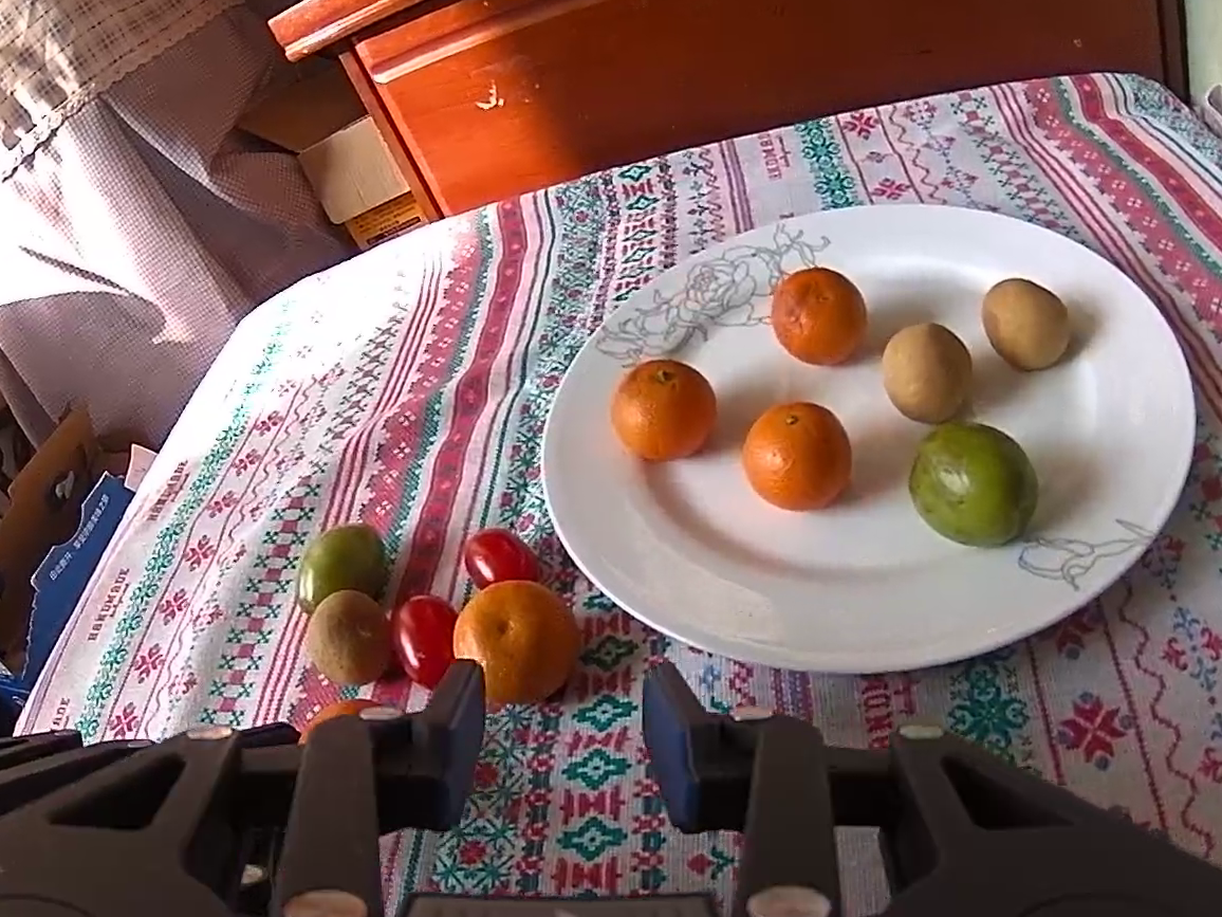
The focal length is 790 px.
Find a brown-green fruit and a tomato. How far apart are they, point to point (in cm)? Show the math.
Brown-green fruit: pixel (346, 640), depth ≈ 22.1 cm
Tomato: pixel (422, 625), depth ≈ 22.0 cm
Gap in the image plane ≈ 2.3 cm
Depth gap = 22.1 − 22.0 = 0.1 cm
Straight-line distance = √(gap in the image plane² + depth gap²) = √(2.3² + 0.1²) = 2.3 cm
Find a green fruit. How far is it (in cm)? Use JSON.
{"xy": [975, 477], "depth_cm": 16.2}
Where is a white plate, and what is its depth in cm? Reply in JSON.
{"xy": [845, 587], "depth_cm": 18.1}
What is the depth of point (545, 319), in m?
0.333
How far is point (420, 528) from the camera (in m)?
0.274
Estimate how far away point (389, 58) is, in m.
0.374
